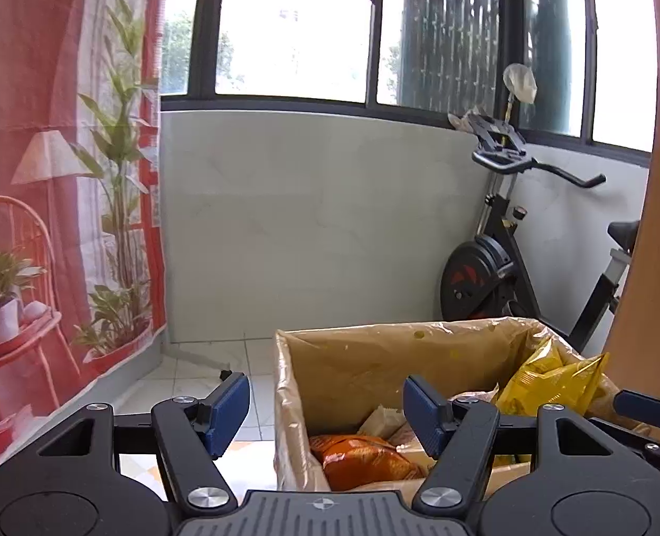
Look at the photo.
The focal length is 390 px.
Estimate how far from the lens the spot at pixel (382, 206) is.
169.9 cm
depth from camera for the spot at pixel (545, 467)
6.1 cm
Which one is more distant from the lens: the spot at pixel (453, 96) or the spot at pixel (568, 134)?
the spot at pixel (453, 96)
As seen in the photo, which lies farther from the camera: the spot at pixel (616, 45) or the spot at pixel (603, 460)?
the spot at pixel (616, 45)
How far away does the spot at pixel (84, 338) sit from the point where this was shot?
96.8 cm
